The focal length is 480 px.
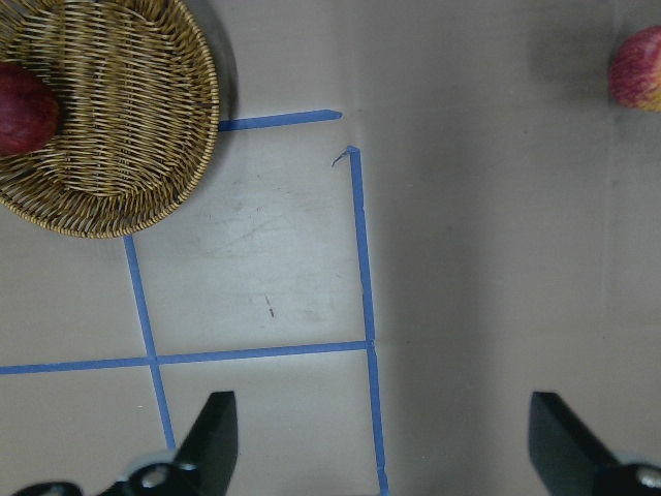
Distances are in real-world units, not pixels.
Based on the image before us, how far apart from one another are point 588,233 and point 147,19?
18.06 inches

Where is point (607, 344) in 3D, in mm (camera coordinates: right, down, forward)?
(280, 101, 501)

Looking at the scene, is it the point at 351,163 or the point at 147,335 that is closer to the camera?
the point at 351,163

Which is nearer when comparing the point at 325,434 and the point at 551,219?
the point at 551,219

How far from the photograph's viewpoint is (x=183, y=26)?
41.1cm

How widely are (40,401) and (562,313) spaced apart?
584mm

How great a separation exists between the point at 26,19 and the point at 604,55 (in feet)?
1.707

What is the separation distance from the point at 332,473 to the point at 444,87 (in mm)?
439

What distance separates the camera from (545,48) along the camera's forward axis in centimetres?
42.7

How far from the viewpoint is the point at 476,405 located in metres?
0.527

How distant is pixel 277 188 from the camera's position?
0.472 metres

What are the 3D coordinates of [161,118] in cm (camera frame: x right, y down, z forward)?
(-16.8, -12.2, 45.5)

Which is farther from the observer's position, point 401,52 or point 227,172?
point 227,172

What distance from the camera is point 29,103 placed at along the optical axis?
406mm

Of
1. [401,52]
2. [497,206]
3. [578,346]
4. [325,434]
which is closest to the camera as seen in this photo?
[401,52]

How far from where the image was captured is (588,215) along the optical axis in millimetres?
465

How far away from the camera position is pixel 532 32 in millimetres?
424

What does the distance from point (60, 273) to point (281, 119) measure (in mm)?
285

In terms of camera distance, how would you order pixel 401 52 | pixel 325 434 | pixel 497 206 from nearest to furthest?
1. pixel 401 52
2. pixel 497 206
3. pixel 325 434

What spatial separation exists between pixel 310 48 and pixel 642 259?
38.1 centimetres

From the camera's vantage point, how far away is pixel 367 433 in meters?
0.543

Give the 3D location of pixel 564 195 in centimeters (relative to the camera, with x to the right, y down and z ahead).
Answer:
(21.6, -4.9, 46.1)

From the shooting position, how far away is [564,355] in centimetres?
50.7
